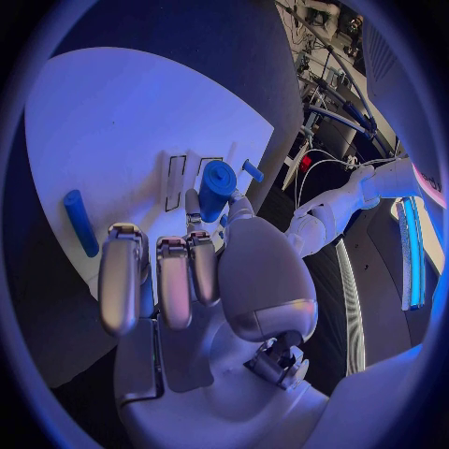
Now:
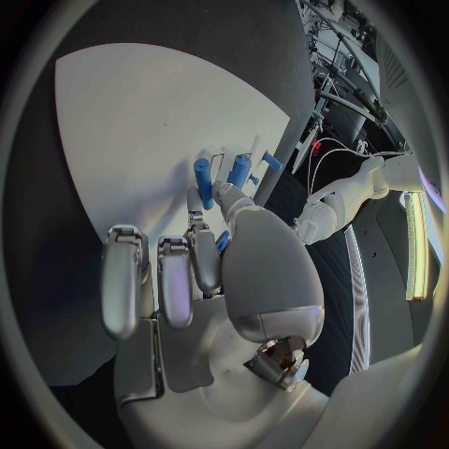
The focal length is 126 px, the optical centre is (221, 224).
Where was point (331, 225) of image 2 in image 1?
[320, 239]
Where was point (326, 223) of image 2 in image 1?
[315, 236]
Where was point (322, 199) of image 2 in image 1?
[309, 212]
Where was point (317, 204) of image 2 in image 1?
[304, 217]
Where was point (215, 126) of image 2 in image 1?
[176, 127]
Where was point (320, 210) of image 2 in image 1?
[307, 224]
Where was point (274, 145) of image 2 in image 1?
[258, 156]
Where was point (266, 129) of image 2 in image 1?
[244, 136]
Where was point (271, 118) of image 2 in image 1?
[251, 124]
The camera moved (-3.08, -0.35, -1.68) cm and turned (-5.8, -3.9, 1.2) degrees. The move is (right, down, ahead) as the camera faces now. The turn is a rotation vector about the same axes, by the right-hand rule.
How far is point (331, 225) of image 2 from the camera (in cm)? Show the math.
Match in image 1: (320, 239)
Lens distortion: too large to triangulate
Estimated depth ~ 25.6 cm
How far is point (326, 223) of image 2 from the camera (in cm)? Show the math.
Match in image 1: (315, 236)
Lens distortion: too large to triangulate
Estimated depth ~ 25.9 cm
